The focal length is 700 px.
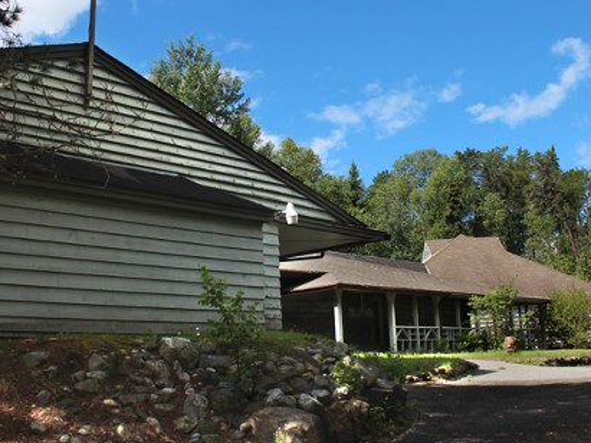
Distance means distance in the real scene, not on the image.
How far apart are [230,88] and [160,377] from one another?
37.0m

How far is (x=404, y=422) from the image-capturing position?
9051mm

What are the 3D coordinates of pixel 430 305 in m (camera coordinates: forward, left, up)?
(30.60, -5.92, -3.68)

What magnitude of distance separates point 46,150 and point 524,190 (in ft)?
232

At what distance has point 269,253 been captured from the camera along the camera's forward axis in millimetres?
12743

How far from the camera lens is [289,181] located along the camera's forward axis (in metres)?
14.4

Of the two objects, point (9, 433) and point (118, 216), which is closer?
point (9, 433)

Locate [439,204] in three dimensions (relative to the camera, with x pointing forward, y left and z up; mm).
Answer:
(61695, -12750, 1478)

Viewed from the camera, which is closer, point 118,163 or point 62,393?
point 62,393

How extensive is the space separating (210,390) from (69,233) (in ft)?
10.6

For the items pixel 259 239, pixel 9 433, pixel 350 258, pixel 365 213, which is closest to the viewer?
pixel 9 433

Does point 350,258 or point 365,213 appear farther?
point 365,213

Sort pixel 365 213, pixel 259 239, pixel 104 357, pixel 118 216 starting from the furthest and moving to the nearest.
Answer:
pixel 365 213
pixel 259 239
pixel 118 216
pixel 104 357

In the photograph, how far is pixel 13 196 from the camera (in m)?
9.29

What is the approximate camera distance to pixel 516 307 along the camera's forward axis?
1350 inches

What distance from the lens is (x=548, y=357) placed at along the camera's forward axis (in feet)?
70.1

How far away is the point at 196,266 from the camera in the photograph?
36.8ft

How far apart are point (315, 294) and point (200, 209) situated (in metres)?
15.1

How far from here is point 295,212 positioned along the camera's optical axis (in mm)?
13422

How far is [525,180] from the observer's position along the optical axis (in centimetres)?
7458

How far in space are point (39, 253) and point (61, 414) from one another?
9.82 ft

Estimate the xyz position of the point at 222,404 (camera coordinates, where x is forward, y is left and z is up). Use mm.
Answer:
(7988, 835, -2084)

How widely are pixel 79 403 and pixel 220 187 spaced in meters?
6.47
